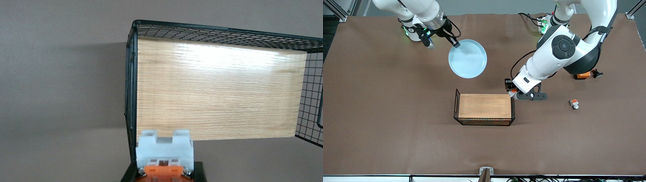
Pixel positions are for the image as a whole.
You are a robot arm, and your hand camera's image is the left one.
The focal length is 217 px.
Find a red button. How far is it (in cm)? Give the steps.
Position in the image: (165, 169)
Edge pixels: (136, 178), (192, 180)
Span in pixels = sqrt((192 - 136)^2 + (180 - 178)^2) = 56 px
Actual span ≈ 3.6 cm
Depth = focal length * actual span / span in pixels = 217 * 3.6 / 56 = 14.0 cm
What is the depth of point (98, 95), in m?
0.446
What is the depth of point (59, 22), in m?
0.407
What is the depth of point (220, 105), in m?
0.345
